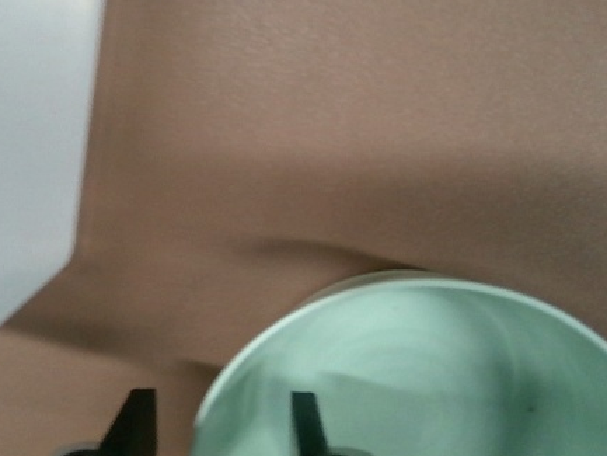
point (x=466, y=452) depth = 183 mm
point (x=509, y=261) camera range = 168 mm
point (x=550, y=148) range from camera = 160 mm
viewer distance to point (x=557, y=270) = 168 mm
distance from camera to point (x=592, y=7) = 152 mm
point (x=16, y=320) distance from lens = 178 mm
